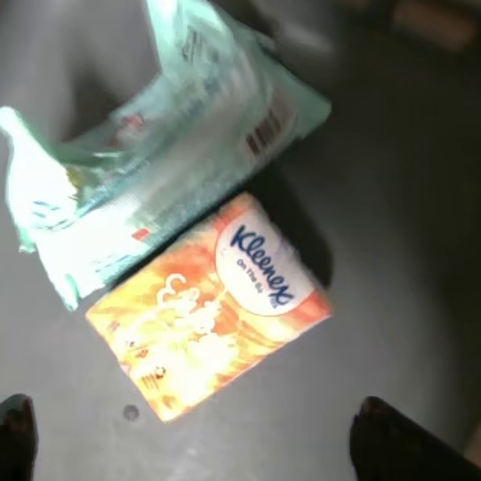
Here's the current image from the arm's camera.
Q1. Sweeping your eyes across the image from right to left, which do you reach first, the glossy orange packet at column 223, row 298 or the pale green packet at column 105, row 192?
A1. the glossy orange packet

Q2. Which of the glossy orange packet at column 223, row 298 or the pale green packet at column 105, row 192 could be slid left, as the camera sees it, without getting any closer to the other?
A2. the pale green packet

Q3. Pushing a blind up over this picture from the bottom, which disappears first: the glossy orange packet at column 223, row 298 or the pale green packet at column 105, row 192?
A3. the glossy orange packet

